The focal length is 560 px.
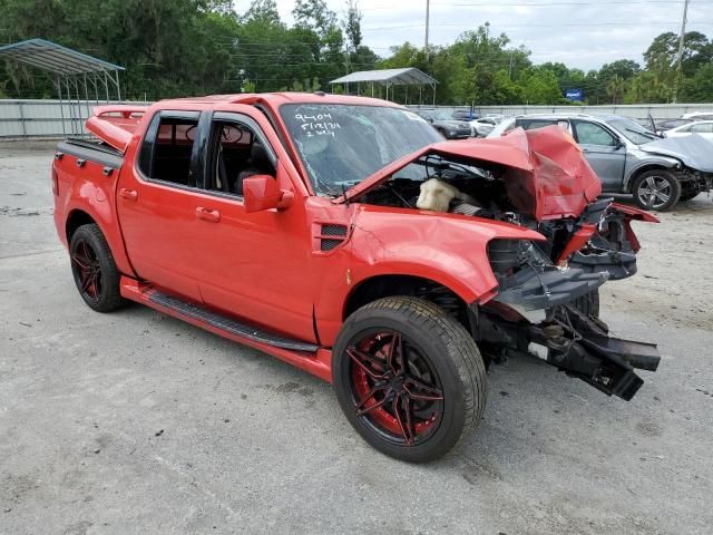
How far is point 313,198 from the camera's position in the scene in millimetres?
3174

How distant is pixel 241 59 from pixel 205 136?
68321 millimetres

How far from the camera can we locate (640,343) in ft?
10.6

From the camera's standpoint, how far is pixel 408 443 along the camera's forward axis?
113 inches

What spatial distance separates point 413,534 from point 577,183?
2.22 meters

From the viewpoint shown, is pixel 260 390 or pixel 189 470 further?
pixel 260 390

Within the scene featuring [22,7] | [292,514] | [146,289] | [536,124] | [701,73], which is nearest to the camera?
[292,514]

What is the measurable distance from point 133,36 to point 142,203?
38.5m

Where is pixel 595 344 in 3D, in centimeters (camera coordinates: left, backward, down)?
(-129, -300, 42)

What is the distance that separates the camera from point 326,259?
3.10 meters

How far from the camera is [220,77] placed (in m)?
45.8

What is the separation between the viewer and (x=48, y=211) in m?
9.91

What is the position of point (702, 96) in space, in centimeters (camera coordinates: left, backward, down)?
(-3727, -6003, -1842)

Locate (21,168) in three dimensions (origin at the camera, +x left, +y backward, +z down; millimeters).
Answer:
(9219, -15344, -2715)

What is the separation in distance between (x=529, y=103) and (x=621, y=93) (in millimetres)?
14621

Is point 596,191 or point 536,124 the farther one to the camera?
point 536,124

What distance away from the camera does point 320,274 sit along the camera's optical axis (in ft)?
10.3

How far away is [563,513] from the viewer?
2578 mm

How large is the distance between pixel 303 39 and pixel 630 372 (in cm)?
7718

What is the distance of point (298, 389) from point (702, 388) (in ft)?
8.91

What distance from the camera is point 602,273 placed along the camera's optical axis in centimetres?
306

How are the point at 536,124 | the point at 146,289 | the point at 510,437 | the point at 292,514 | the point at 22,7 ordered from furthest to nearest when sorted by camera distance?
the point at 22,7 → the point at 536,124 → the point at 146,289 → the point at 510,437 → the point at 292,514
